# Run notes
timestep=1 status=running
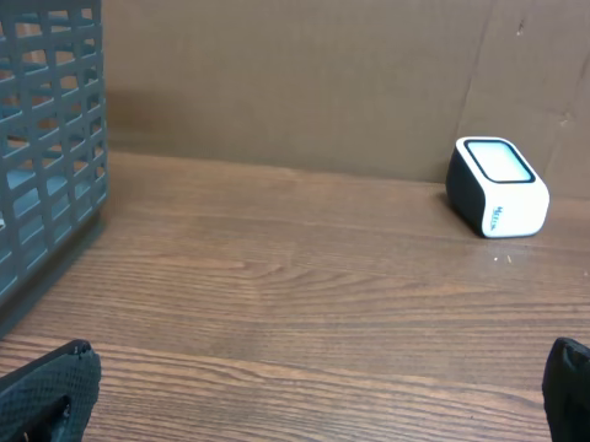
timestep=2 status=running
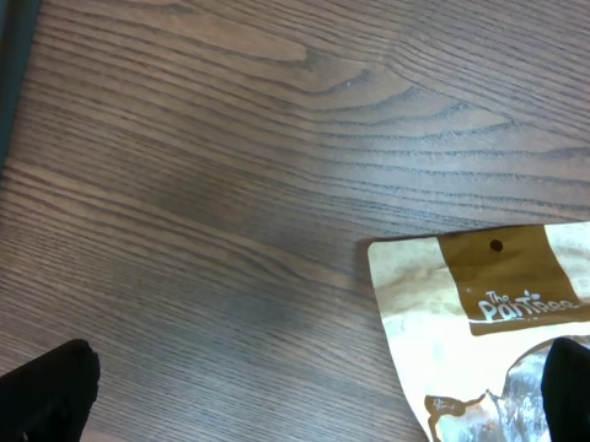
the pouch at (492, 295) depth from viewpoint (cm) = 21.4
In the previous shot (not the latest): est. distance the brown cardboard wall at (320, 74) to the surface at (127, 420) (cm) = 48.0
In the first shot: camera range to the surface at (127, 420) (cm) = 25.8
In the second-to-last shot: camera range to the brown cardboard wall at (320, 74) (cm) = 56.8
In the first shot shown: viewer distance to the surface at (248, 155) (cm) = 64.6
